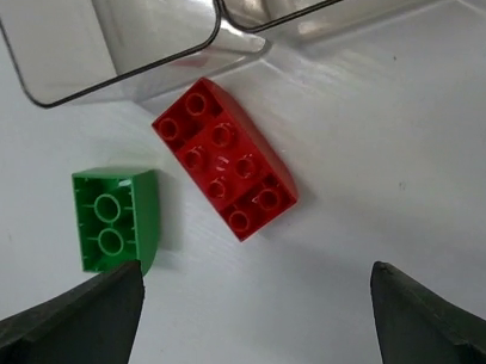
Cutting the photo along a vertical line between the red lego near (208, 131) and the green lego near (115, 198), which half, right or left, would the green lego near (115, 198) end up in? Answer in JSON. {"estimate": "left"}
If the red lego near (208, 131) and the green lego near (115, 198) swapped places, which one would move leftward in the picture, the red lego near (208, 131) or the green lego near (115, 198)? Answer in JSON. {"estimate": "the red lego"}
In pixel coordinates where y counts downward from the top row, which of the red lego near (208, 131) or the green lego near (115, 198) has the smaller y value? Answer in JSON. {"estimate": "the red lego"}
